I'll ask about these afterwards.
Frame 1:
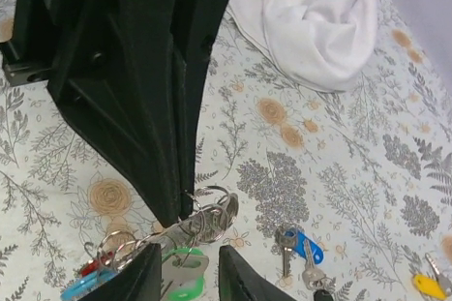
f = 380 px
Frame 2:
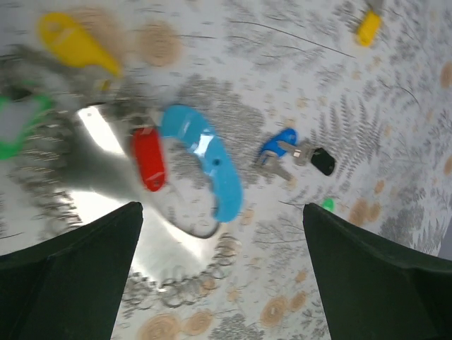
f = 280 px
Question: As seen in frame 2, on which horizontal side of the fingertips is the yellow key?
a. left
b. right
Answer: a.

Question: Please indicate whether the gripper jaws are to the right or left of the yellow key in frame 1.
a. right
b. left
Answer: b.

